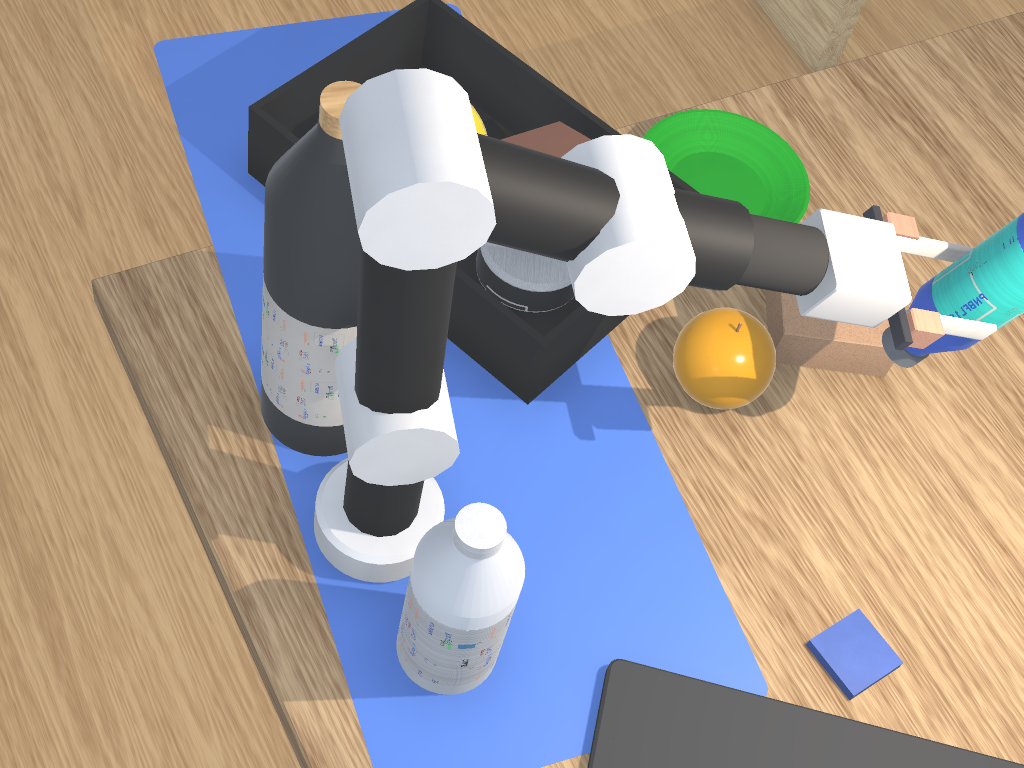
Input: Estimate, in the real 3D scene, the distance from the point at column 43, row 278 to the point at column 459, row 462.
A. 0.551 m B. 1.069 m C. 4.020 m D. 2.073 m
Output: B. 1.069 m
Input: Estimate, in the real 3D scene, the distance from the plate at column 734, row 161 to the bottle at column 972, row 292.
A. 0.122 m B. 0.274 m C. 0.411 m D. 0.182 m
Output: C. 0.411 m
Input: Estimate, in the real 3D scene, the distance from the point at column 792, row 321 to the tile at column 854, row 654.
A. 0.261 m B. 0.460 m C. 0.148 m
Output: A. 0.261 m
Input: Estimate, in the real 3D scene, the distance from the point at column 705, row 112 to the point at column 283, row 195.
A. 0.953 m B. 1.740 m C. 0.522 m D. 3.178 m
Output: C. 0.522 m
